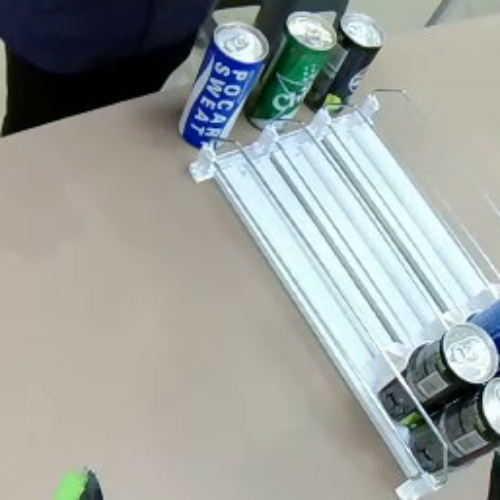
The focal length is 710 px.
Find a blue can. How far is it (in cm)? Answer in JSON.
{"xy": [234, 63], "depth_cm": 60.7}
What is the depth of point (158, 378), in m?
0.58
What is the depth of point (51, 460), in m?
0.52
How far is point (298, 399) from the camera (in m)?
0.61
